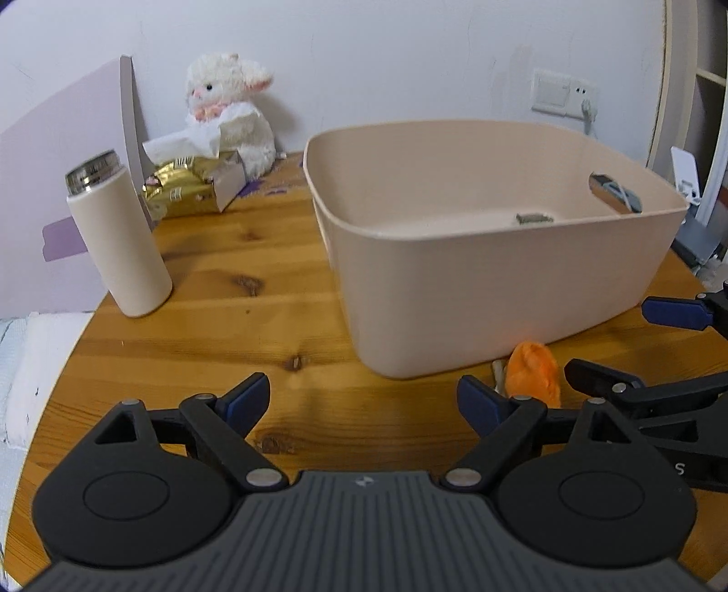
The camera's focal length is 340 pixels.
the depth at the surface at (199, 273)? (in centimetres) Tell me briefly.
32.2 cm, roughly.

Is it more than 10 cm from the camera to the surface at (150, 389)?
Yes.

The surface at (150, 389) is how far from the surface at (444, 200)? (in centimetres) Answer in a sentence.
It comes to 32.4 cm.

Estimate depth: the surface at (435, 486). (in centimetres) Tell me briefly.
5.7 cm from the camera.

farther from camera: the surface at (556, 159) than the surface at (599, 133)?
No.

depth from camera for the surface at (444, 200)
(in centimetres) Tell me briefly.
Estimated at 33.6 cm.

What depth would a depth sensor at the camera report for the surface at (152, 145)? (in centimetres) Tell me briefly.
Around 38.4 cm.

